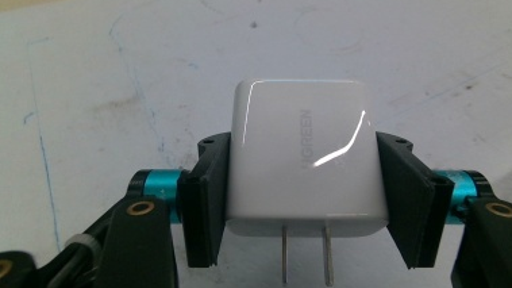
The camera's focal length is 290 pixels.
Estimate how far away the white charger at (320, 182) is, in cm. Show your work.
Real span ~ 4.9 cm
Edges: (228, 182), (381, 182)
Span in the image = 381 - 228 = 153 px
Distance from the camera = focal length * real span / span in the image = 290 * 4.9 / 153 = 9.3 cm
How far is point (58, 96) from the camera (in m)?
0.168
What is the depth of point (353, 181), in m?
0.093
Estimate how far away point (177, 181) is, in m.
0.077
